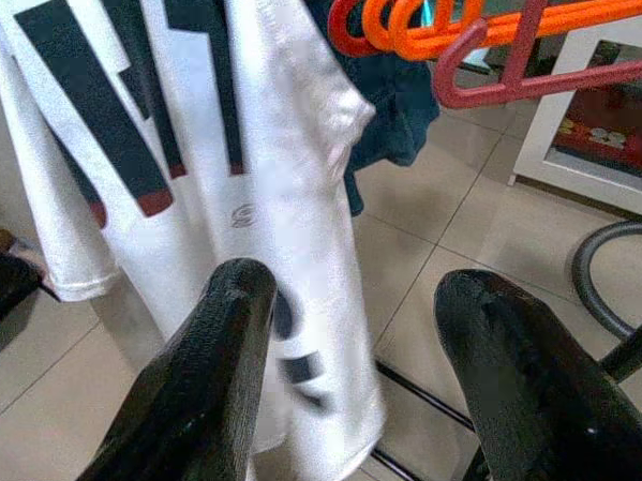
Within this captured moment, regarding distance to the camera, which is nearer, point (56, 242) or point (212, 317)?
point (212, 317)

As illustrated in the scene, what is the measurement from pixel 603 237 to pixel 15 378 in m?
1.242

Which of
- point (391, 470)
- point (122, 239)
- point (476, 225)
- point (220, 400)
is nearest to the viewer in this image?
point (220, 400)

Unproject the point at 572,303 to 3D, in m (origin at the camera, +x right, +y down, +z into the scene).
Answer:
(0.506, 0.127, 0.864)

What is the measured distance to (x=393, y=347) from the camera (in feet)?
2.742

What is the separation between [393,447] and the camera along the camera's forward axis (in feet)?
2.393

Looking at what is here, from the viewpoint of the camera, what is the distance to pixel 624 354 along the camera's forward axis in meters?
0.353

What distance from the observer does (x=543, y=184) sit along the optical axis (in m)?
1.037

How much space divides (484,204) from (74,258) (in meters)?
0.928

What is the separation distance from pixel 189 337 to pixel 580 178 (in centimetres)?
108.4

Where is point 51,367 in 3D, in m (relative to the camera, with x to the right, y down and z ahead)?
(-0.533, 0.253, 0.863)

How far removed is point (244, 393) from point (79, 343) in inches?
38.07

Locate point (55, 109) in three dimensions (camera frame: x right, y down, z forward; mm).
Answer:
(-127, -62, 208)

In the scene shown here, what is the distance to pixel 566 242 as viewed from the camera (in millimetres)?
945

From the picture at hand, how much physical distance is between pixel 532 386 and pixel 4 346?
109.8cm

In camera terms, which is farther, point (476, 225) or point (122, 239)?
point (476, 225)

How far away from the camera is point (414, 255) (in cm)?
94.7

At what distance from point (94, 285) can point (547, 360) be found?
11.03 inches

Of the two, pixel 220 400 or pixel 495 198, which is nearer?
pixel 220 400

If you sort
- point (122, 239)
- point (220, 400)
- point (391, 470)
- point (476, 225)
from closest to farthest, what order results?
point (220, 400), point (122, 239), point (391, 470), point (476, 225)

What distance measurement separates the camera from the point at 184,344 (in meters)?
0.068

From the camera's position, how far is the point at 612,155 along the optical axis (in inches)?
37.15

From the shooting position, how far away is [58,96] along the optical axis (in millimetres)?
205
